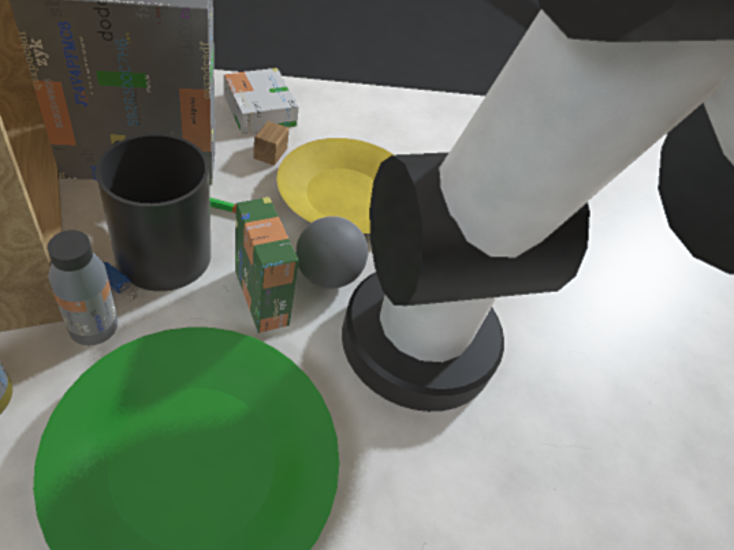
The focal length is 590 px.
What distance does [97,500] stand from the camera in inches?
15.47

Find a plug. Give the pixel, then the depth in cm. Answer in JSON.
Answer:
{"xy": [120, 283], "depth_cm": 50.6}

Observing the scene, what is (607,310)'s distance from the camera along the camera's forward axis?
608mm

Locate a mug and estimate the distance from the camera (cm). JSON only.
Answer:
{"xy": [164, 229], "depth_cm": 46.5}

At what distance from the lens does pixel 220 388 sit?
1.537ft

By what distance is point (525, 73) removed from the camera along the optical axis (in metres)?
0.278

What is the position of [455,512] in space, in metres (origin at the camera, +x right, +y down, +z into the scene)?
(0.063, 0.175, 0.449)

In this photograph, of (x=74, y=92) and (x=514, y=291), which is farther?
(x=74, y=92)

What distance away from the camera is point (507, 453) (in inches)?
19.21

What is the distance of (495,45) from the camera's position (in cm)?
226.3

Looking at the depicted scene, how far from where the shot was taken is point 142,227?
458 mm

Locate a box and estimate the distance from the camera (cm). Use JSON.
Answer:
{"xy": [116, 58], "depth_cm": 49.7}

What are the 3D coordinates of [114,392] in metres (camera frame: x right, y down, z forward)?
(-0.196, 0.092, 0.439)

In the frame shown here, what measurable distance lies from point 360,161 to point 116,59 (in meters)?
0.282

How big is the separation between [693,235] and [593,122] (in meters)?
0.118

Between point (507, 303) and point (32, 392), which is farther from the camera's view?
point (507, 303)

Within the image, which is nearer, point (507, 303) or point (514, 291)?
point (514, 291)

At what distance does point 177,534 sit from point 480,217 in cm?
29.0

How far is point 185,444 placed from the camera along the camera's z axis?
1.424 feet

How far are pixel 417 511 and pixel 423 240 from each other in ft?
0.689
